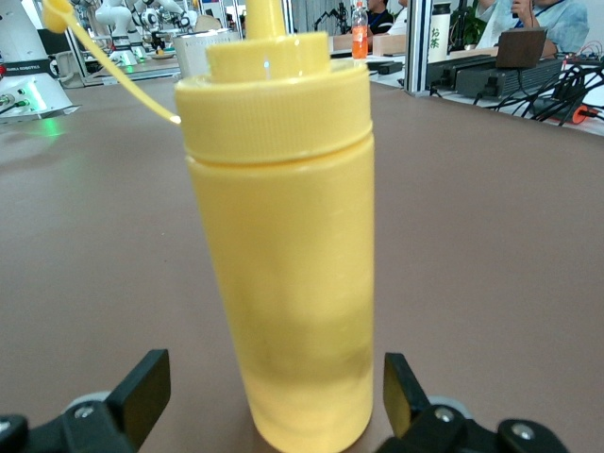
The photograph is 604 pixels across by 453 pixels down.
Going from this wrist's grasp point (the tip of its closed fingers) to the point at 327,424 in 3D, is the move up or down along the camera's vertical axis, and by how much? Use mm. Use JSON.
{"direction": "down", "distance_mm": 24}

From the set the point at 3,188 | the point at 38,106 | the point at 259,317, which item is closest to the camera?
the point at 259,317

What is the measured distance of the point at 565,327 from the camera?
0.221 metres

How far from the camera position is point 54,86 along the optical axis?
111.2cm

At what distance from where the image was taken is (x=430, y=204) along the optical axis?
1.236 ft

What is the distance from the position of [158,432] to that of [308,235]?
149 mm

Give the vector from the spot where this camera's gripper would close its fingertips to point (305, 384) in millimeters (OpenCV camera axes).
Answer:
(11, 1, -23)

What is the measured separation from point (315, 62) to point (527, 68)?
887mm

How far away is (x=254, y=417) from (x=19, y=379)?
0.527ft

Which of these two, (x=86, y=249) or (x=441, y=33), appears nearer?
(x=86, y=249)

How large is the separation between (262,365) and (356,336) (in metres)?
0.038

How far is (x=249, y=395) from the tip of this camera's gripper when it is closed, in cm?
2.2

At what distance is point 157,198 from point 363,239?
0.391 metres

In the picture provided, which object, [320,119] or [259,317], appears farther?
[259,317]

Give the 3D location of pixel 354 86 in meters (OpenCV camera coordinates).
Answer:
(0.014, -0.038, 0.099)

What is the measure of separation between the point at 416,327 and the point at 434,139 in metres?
0.415

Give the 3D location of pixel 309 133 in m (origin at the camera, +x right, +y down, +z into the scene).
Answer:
(0.001, -0.024, 0.094)

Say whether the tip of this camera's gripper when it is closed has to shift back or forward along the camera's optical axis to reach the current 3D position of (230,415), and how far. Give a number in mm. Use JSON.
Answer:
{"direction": "forward", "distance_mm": 26}

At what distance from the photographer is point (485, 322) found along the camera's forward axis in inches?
9.06

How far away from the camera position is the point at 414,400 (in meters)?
0.114

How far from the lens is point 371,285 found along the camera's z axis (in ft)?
0.463

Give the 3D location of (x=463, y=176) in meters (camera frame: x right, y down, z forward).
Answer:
(0.190, -0.062, 0.432)

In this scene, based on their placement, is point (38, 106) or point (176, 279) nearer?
point (176, 279)

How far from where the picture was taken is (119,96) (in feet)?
4.398

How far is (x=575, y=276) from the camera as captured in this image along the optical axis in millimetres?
260

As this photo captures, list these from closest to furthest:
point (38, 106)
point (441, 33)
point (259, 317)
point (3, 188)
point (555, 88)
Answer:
1. point (259, 317)
2. point (3, 188)
3. point (555, 88)
4. point (38, 106)
5. point (441, 33)

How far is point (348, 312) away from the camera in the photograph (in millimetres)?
131
